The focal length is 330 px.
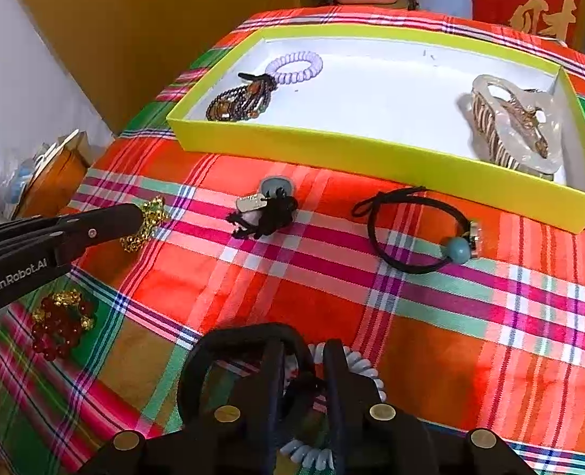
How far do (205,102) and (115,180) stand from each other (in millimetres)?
99

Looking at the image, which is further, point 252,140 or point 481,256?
point 252,140

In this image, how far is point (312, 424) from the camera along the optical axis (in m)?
0.124

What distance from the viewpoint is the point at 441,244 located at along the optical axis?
0.508 ft

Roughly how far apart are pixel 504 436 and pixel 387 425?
0.085 m

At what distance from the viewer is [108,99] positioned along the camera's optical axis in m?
0.954

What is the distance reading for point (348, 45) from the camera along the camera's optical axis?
0.261 m

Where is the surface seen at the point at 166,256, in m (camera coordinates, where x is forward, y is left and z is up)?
(0.190, 0.076, -0.011)

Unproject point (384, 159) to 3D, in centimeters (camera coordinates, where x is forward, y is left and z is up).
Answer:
(16.9, -4.9, 4.2)

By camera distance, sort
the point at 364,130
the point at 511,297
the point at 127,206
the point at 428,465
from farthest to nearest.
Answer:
the point at 364,130
the point at 127,206
the point at 511,297
the point at 428,465

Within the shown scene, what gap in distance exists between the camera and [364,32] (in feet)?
0.807

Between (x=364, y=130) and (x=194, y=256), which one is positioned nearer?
(x=194, y=256)

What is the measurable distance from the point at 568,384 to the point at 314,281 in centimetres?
13.9

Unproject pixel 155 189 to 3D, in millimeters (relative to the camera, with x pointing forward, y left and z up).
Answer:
(226, 100, 36)

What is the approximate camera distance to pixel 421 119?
20.4 cm

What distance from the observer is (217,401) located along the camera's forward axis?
0.138 meters

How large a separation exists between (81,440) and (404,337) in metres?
0.190

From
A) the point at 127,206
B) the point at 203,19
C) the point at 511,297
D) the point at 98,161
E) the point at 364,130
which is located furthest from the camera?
the point at 203,19

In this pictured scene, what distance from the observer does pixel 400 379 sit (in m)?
0.126

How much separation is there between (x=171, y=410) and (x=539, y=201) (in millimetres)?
216

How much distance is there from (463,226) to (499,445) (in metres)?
0.123

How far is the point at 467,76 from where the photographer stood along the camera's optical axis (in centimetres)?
22.3
